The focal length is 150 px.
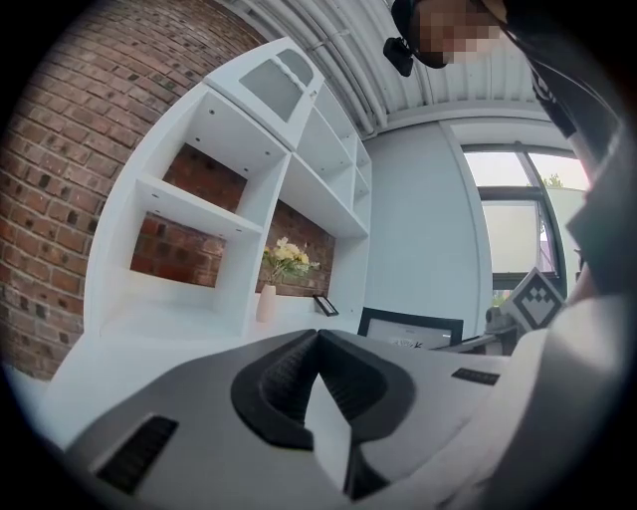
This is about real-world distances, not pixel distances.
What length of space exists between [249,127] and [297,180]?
0.24 meters

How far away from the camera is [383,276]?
103.8 cm

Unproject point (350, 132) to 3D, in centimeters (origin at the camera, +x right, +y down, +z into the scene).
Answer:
(21.3, -78.8, 81.1)

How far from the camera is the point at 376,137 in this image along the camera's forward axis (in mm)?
1427

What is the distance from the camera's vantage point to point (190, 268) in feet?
1.37

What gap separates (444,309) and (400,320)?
36.00 inches

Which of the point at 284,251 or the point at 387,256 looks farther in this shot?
the point at 387,256

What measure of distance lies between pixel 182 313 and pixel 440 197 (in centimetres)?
155.3

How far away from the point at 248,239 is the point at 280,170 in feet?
0.64

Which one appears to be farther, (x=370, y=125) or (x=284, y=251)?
(x=370, y=125)

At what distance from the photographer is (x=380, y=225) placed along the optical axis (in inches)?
45.33

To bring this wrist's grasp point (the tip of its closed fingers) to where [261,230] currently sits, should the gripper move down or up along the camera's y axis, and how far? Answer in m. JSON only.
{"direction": "up", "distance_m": 0.104}

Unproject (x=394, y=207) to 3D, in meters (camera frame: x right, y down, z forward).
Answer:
(0.626, -0.378, 1.123)

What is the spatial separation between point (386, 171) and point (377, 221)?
0.54m

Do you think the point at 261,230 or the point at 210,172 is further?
the point at 210,172

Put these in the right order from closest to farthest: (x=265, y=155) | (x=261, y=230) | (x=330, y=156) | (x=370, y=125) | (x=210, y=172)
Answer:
(x=261, y=230)
(x=265, y=155)
(x=210, y=172)
(x=330, y=156)
(x=370, y=125)

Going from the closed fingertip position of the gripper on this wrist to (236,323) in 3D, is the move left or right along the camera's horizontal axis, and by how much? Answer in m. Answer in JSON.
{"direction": "left", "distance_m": 0.186}

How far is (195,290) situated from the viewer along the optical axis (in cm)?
37.4

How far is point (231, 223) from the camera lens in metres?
0.27

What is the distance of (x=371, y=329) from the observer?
8.70 inches

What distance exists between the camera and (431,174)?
3.300 feet

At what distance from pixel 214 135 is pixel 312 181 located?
33.6cm

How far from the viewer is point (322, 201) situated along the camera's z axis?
0.62m

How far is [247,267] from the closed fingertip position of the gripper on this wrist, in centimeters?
26.2

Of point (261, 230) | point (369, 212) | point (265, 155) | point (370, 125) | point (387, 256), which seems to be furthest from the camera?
point (370, 125)

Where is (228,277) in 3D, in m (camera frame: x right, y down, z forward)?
(-0.236, 0.062, 0.359)

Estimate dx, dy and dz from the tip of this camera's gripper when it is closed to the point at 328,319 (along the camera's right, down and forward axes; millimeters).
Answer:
(44, 262, 576)
